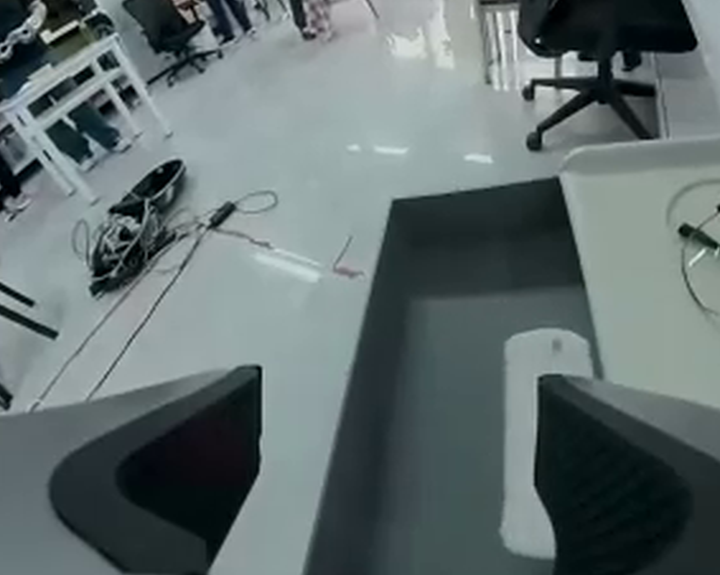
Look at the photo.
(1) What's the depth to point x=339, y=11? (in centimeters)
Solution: 339.4 centimeters.
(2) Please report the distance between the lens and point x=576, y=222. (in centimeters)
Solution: 19.5 centimeters.
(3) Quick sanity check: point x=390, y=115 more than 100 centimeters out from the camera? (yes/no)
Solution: Yes.
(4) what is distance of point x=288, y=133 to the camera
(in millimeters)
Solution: 1974 millimeters.
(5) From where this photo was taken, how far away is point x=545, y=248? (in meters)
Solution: 0.259 meters.
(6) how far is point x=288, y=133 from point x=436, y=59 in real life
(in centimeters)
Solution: 100.9 centimeters.
